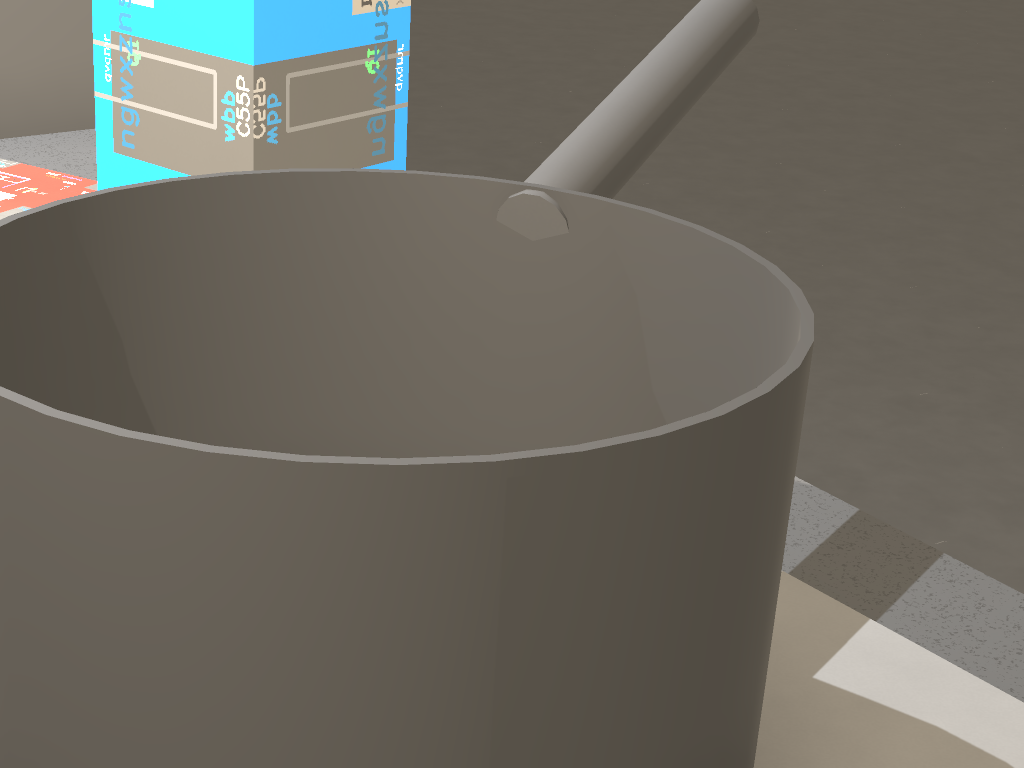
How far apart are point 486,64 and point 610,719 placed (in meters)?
4.110

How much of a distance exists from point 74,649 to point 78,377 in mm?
141

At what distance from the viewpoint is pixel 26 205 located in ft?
2.496

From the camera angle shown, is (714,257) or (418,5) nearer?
(714,257)

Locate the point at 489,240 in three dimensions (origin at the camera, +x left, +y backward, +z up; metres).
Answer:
(0.006, -0.530, 0.039)

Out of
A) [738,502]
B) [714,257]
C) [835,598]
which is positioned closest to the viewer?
[738,502]

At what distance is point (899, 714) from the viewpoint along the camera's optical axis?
0.496 meters

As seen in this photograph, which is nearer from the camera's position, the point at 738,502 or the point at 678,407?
the point at 738,502

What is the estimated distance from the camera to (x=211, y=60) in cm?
56.9

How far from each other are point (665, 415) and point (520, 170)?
3083mm

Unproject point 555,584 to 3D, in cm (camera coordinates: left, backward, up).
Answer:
(-0.8, -36.4, -3.8)

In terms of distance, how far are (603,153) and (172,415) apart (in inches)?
5.55

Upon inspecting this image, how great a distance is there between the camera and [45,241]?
482 mm

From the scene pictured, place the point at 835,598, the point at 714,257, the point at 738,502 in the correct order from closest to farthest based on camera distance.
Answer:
1. the point at 738,502
2. the point at 714,257
3. the point at 835,598

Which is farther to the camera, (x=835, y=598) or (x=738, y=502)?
(x=835, y=598)

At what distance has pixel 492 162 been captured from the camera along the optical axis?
3.612 m

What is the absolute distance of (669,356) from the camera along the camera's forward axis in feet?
1.663

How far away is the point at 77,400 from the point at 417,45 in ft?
13.621

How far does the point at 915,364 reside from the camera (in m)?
2.706

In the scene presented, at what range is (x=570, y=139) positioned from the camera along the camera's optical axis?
55.1 centimetres

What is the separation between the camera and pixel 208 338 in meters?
0.529

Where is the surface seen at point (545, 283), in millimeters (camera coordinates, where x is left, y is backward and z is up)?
(-9, -527, 27)

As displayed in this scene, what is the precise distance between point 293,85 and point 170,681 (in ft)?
0.825
